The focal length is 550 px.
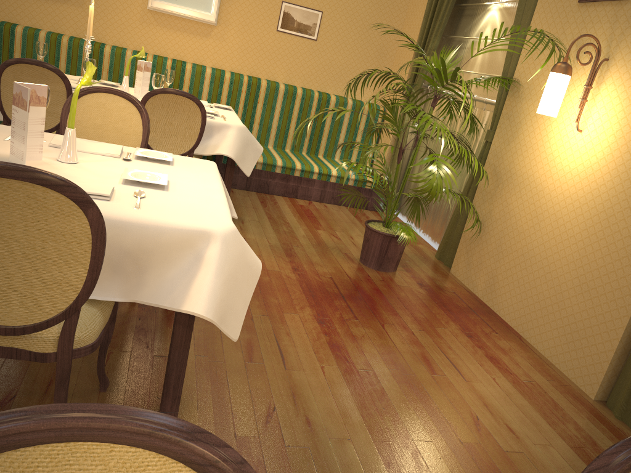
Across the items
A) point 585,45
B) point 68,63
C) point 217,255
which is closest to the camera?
point 217,255

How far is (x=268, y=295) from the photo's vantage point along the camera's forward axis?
3.15 m

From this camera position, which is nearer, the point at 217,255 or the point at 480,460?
the point at 217,255

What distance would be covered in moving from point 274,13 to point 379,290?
338 cm

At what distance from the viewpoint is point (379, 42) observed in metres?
5.92

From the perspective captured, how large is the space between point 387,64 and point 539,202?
10.3ft

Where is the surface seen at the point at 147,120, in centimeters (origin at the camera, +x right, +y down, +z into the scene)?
(-89, -62, 290)

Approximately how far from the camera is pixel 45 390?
197cm

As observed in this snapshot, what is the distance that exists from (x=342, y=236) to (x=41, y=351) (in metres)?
3.27

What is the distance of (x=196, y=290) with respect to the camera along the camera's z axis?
1636 millimetres

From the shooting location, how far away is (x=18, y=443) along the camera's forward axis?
20.0 inches

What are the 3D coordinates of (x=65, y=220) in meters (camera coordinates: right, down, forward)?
(-0.61, -0.04, 1.33)

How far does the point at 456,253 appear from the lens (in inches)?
169

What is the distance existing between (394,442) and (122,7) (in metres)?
4.83

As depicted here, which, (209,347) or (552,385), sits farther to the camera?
(552,385)

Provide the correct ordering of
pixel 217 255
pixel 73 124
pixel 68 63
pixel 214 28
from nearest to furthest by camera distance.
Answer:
pixel 217 255
pixel 73 124
pixel 68 63
pixel 214 28

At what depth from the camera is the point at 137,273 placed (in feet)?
5.58

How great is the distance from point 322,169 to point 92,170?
3550mm

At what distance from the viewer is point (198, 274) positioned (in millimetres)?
1677

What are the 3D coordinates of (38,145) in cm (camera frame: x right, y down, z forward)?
(-101, -33, 198)

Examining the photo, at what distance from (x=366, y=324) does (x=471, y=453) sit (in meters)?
1.03

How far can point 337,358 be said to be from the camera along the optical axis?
265 centimetres
